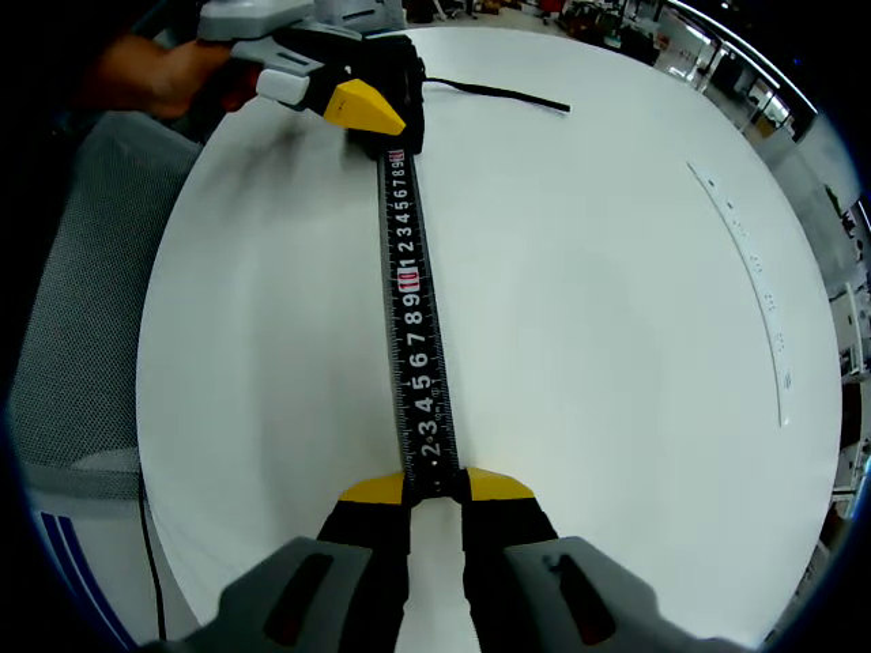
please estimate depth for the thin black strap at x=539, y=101 19.0 cm
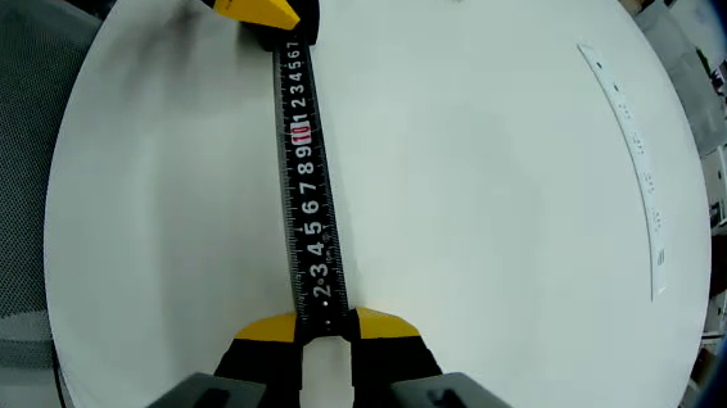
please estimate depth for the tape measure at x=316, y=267 11.5 cm
